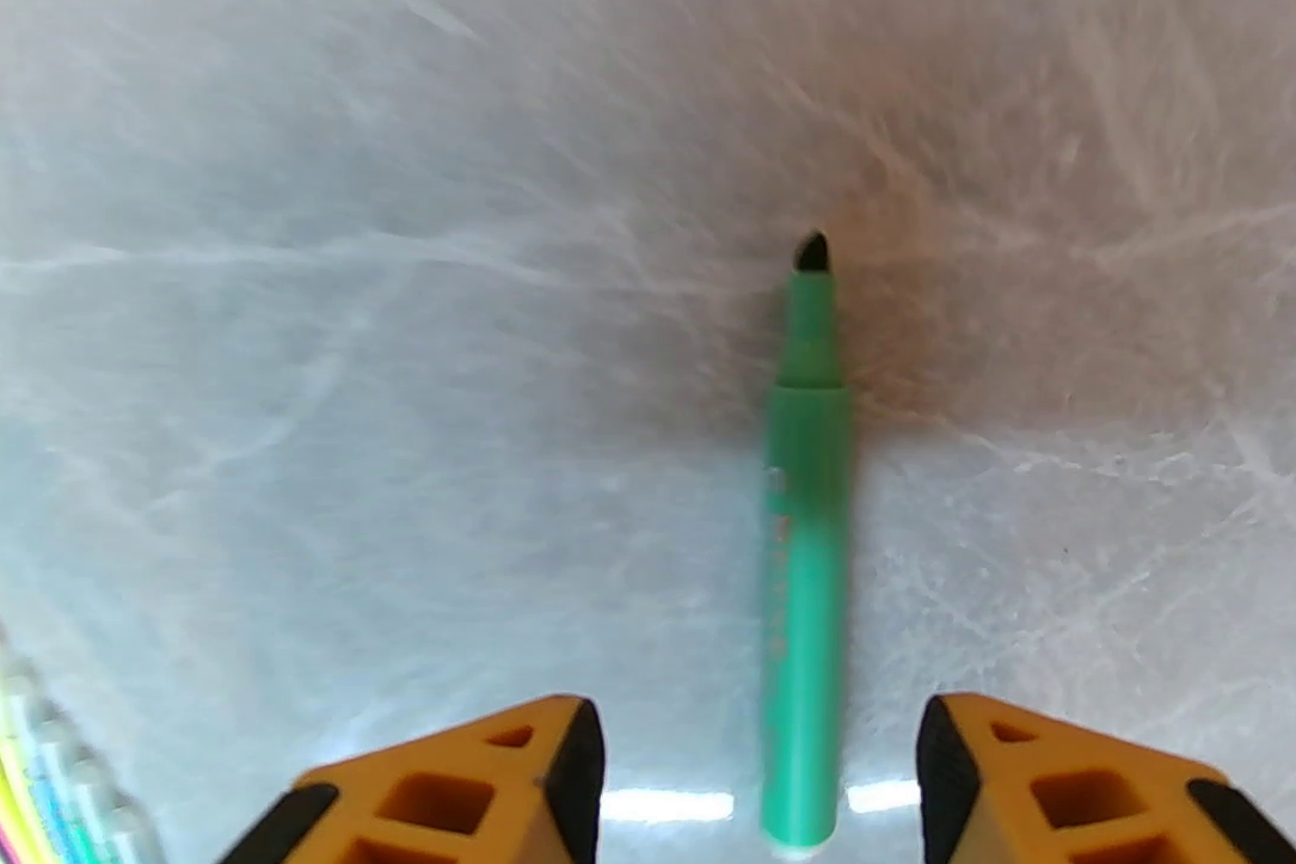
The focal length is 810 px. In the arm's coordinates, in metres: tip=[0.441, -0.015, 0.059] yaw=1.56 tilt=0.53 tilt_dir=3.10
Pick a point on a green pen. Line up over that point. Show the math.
Green pen: at (805, 515)
Where the gripper would land: (748, 590)
Gap right in the picture ≈ 0.009 m
Gap up in the picture ≈ 0.017 m
Picture right, in the arm's axes = (cos(yaw), sin(yaw)) = (cos(1.56), sin(1.56)) = (0.011, 1.000)
Picture up, in the arm's axes = (-sin(yaw), cos(yaw)) = (-1.000, 0.011)
Move = gap right × picture right + gap up × picture up = 0.009 × (0.011, 1.000) + 0.017 × (-1.000, 0.011) = (-0.017, 0.009) m
Target = tip + move = (0.441, -0.015) + (-0.017, 0.009) = (0.424, -0.006) m
Distance to move = √((-0.017)² + 0.009²) = 0.019 m
Lined up to begin with (within 0.02 m)? 0.019 < 0.02, so yes
